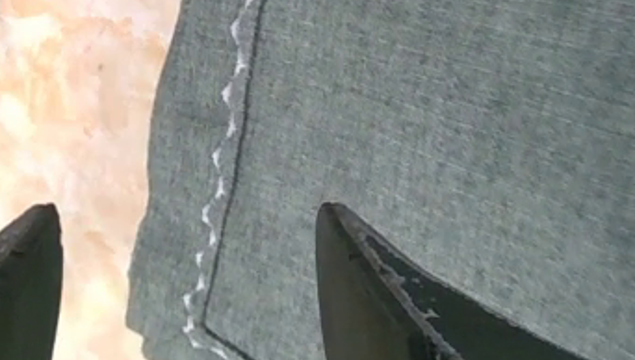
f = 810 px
[request] What's the camera's distance to the spot at (x=468, y=281)? Answer in m. Leave out the unit.
[reply] 0.227
[request] Is the spot at (x=97, y=245) further away from the camera than the spot at (x=517, y=110)? Reply YES or NO.
[reply] YES
[request] Which one's nearer, the spot at (x=123, y=333) or the spot at (x=478, y=253)?
[reply] spot at (x=478, y=253)
[request] Tell me the distance between the camera and the spot at (x=418, y=199). Answer in m. Leave out the unit.
[reply] 0.232
[request] How far apart are the spot at (x=123, y=333) and the spot at (x=97, y=245) in real space, point to point? Answer in m. Leave out the unit.
[reply] 0.038
[request] Please tell me the depth of the spot at (x=368, y=147) as seen from the camera. Answer in m. Leave out the unit.
[reply] 0.241
